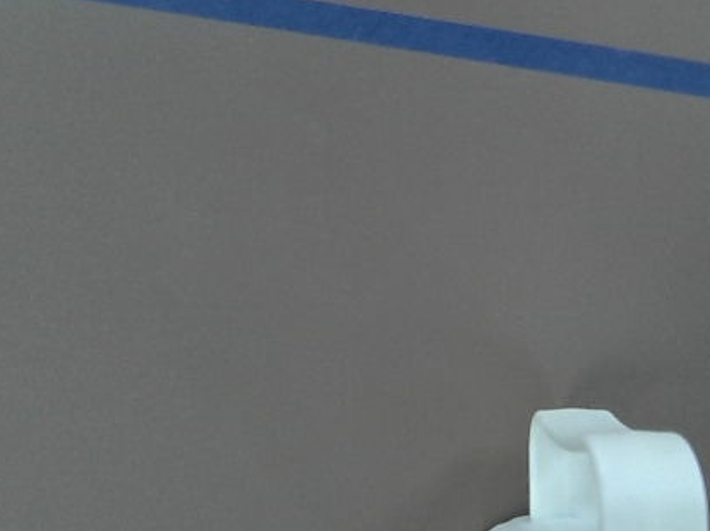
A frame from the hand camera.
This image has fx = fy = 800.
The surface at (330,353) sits 21.9 centimeters from the camera.
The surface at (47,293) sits 22.5 centimeters from the camera.
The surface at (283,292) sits 22.2 centimeters from the camera.
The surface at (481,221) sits 22.1 centimeters from the camera.
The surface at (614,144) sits 22.2 centimeters from the camera.
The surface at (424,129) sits 22.5 centimeters from the camera.
